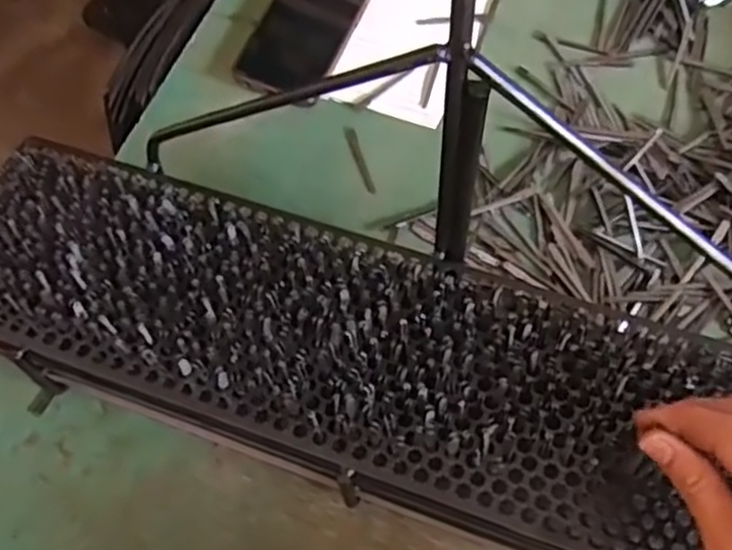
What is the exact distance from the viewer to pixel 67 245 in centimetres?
44.6

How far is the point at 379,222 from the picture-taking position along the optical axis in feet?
1.789

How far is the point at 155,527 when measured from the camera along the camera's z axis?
44.0 centimetres

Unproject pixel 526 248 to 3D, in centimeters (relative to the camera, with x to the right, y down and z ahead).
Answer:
(11.8, -2.0, 52.0)

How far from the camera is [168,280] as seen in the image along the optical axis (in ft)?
1.414

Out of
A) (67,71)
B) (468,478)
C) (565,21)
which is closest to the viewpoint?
(468,478)

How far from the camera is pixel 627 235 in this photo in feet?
1.697

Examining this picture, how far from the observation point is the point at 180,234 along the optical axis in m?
0.449

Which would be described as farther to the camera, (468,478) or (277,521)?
(277,521)

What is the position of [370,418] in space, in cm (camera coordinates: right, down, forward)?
(0.3, 7.9, 39.0)

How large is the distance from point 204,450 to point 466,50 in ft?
0.980

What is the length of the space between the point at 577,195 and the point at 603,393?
202 mm

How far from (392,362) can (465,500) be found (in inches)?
3.28

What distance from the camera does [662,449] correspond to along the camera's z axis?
304 millimetres

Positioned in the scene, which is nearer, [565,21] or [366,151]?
[366,151]

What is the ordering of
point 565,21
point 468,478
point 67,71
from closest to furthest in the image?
1. point 468,478
2. point 565,21
3. point 67,71

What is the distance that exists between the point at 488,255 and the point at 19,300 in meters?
0.311

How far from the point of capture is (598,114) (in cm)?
57.3

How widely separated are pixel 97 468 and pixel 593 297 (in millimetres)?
351

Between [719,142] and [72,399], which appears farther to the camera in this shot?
[719,142]

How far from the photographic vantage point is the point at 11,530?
1.448 feet

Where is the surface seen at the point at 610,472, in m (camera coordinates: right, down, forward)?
(0.130, 0.105, 0.374)

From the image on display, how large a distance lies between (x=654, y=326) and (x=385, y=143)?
0.248m
